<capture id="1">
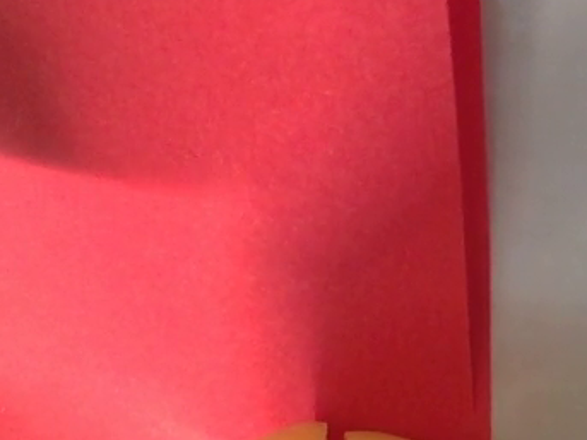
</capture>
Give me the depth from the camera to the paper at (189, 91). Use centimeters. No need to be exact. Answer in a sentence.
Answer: That's 8 cm.
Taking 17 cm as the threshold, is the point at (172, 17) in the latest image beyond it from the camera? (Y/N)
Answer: N
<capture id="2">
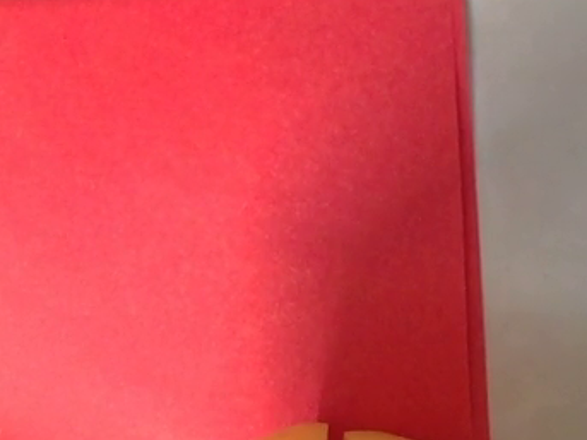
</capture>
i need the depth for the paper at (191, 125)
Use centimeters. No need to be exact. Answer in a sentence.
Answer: Its depth is about 8 cm.
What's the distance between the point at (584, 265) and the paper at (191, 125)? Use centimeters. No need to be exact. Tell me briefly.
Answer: About 5 cm.
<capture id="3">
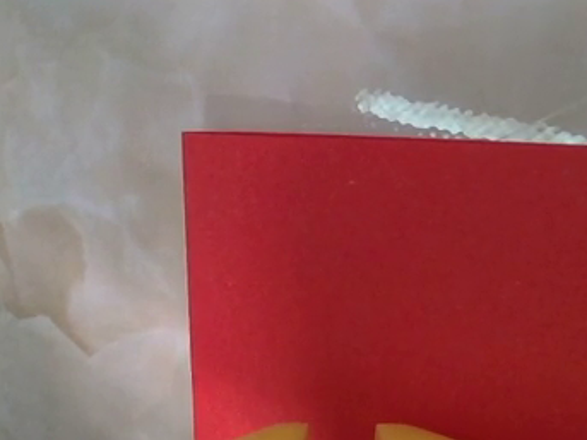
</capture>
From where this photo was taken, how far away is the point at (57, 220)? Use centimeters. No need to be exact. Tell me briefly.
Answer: About 14 cm from the camera.
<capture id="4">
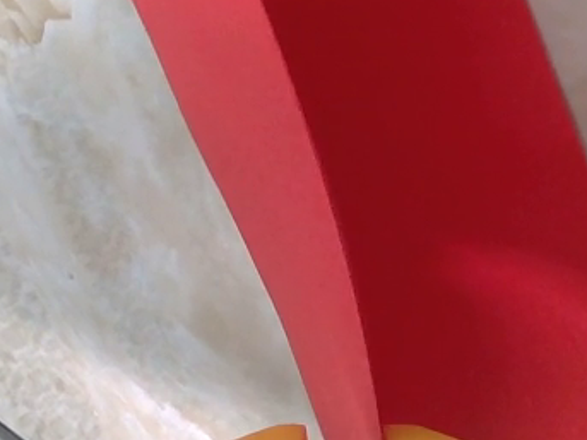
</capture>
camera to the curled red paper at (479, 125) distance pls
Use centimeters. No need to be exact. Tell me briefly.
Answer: Around 10 cm.
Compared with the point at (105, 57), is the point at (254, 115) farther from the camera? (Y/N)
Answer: N
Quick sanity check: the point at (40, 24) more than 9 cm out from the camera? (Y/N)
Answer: Y
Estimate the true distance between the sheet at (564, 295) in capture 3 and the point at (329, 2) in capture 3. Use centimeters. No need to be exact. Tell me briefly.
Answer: Just about 5 cm.
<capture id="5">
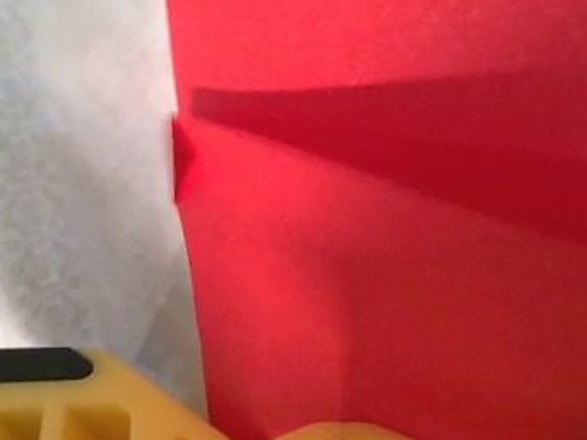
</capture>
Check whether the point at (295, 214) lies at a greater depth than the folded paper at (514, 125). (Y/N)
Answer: Y
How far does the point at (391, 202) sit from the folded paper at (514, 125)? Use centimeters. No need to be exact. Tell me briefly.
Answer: Somewhere around 2 cm.
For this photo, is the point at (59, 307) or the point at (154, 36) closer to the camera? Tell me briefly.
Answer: The point at (154, 36).
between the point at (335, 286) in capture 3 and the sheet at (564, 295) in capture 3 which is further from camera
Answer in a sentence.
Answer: The point at (335, 286) in capture 3, it's more distant.
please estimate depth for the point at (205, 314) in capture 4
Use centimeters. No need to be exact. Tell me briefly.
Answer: About 21 cm.
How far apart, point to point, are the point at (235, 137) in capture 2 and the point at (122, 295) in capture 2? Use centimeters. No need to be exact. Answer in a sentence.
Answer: It's about 3 cm.
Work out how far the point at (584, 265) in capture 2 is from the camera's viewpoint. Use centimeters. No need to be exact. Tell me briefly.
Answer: Looks like 7 cm.
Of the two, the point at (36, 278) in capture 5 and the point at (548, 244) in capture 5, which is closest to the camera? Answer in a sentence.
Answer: Pretty sure it's the point at (548, 244) in capture 5.
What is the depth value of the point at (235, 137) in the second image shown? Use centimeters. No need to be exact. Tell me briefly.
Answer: Roughly 8 cm from the viewpoint.
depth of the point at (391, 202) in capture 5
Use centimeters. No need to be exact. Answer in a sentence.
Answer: That's 8 cm.
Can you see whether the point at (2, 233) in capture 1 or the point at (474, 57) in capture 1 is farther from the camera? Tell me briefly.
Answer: Farther: the point at (2, 233) in capture 1
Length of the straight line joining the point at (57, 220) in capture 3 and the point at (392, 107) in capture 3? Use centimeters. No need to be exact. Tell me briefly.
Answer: Approximately 8 cm.
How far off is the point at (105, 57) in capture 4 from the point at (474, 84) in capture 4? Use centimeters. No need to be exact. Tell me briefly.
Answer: ~12 cm
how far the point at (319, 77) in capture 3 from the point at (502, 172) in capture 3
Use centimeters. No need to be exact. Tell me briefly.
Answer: Somewhere around 3 cm.
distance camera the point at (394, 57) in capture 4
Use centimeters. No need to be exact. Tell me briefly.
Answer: Depth: 11 cm.
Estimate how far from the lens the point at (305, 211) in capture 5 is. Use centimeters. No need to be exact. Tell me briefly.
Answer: 9 cm from the camera.
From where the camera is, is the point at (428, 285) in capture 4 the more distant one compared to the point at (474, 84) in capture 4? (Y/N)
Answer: Y
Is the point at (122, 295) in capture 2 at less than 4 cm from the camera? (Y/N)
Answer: N
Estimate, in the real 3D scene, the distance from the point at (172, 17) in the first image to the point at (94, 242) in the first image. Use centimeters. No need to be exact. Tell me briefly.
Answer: About 4 cm apart.
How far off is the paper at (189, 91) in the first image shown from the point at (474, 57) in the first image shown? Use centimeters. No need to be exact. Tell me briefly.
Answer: Close to 3 cm.
